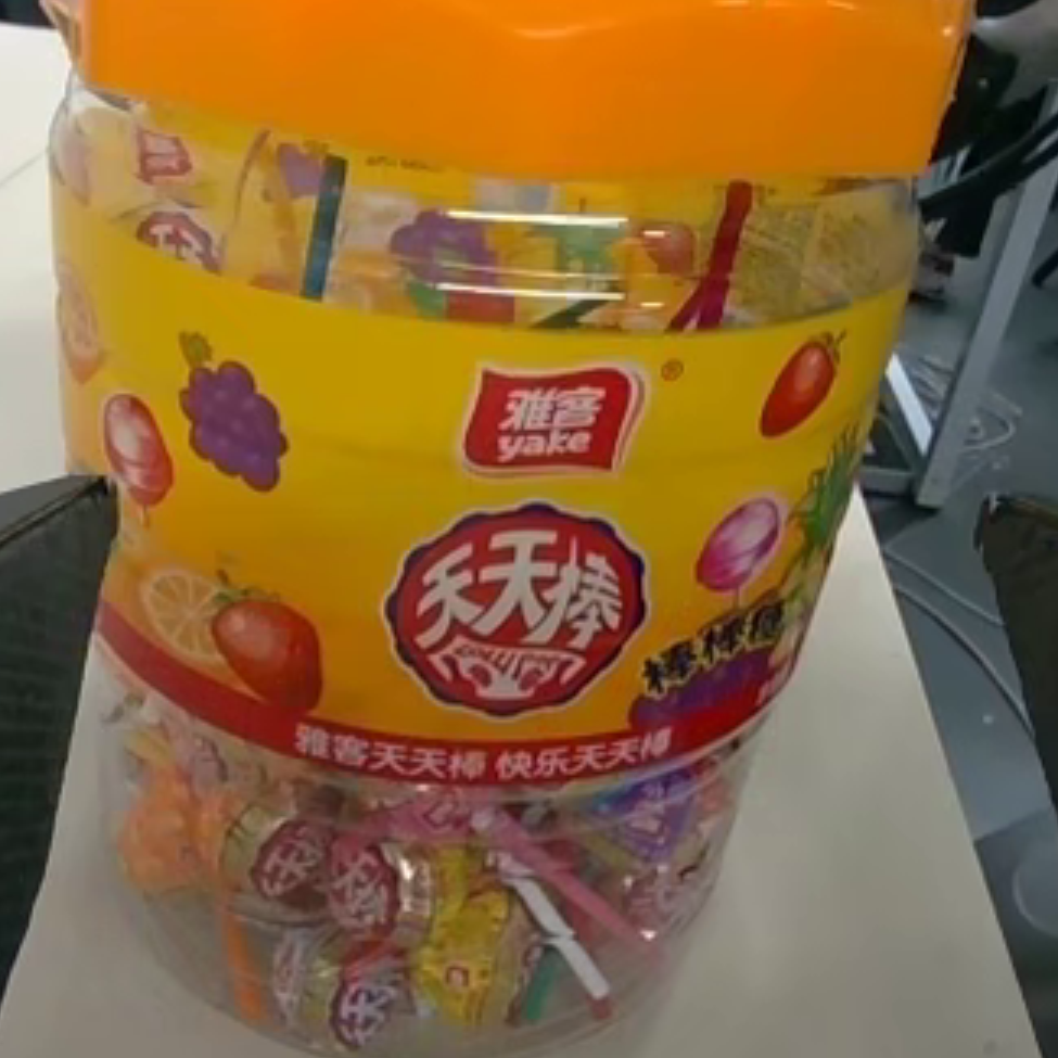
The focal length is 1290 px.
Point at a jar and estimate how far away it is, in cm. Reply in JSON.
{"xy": [515, 79], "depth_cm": 11.8}
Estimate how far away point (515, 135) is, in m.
0.121
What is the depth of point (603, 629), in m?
0.154
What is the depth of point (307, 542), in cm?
14.7
